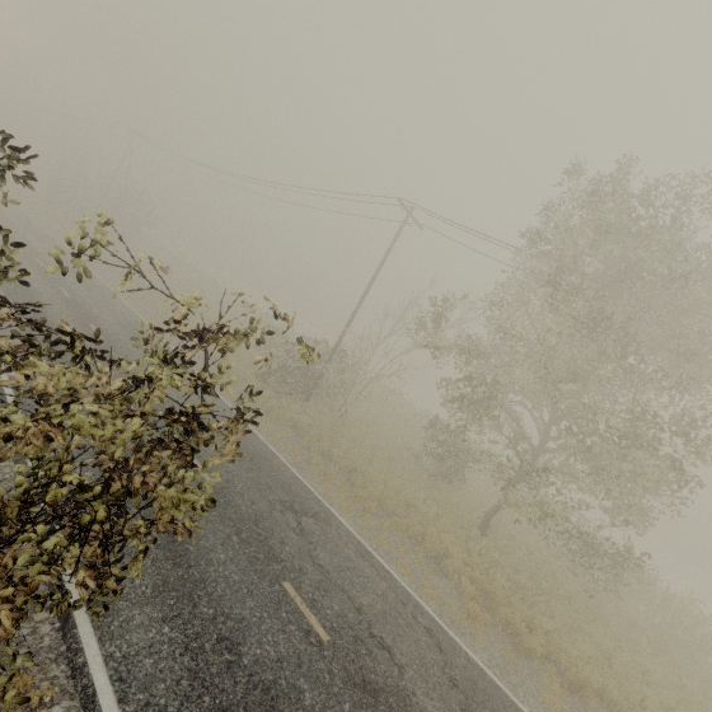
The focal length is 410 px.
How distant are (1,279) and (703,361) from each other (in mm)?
17969

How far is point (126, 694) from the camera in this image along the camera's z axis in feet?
17.9

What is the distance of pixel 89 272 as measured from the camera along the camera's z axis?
13.1 ft

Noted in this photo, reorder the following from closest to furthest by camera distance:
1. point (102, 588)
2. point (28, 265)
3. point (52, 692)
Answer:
point (102, 588)
point (52, 692)
point (28, 265)

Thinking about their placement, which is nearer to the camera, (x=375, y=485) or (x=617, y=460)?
(x=617, y=460)

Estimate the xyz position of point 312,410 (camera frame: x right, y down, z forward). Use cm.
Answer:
(-223, 289, 2117)

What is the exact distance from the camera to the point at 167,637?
6403mm

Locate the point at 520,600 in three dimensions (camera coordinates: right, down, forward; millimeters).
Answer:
(5379, 8011, 12720)

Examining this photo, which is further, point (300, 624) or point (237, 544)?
point (237, 544)

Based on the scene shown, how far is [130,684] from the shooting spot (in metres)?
5.58

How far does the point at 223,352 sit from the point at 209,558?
5586 millimetres

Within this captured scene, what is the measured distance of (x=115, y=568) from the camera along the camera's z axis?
420 centimetres

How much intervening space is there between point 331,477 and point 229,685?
9.14m

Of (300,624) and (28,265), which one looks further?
(28,265)

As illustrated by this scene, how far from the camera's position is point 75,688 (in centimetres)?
539

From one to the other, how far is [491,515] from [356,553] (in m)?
7.86

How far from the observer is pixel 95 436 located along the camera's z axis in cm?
344

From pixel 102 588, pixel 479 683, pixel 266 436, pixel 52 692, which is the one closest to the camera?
pixel 102 588

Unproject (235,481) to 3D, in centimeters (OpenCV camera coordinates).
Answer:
(-337, 358, 1153)

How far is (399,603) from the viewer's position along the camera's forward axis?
978cm

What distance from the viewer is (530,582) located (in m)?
14.5
